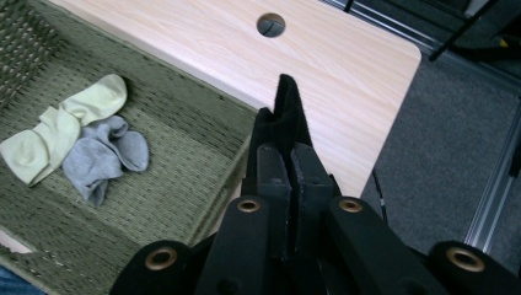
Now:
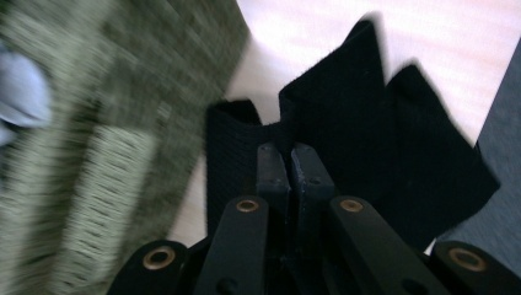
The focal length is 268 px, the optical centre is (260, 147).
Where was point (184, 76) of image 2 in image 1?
[242, 168]
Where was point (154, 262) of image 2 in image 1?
on the gripper
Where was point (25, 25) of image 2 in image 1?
[137, 113]
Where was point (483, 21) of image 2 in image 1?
[359, 161]
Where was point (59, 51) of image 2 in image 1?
[155, 131]
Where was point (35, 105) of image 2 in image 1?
[138, 159]
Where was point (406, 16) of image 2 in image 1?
[330, 152]
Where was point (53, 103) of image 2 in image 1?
[149, 160]
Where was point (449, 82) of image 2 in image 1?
[345, 184]
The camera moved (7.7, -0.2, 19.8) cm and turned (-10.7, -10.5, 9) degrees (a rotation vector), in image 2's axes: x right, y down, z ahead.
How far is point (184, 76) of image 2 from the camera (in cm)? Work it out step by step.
Same point in image 1: (242, 168)
Lens distortion: small
Corrected for the turn = (242, 168) rotated by (10.7, 10.5, -9) degrees = (291, 117)
Shift in x = 291 - 184 = 107 px
Pixels from centre = 291 - 260 = 31 px
Depth = (focal length * move right - pixels from centre * move ahead) / shift = (268 * 7.7 - 31 * 19.8) / 107 = (2063.6 - 613.8) / 107 = 1449.8 / 107 = 13.5 cm
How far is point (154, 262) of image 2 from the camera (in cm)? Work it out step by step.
Same point in image 1: it moves with the camera, so can't triangulate
Estimated depth ≈ 5.8 cm
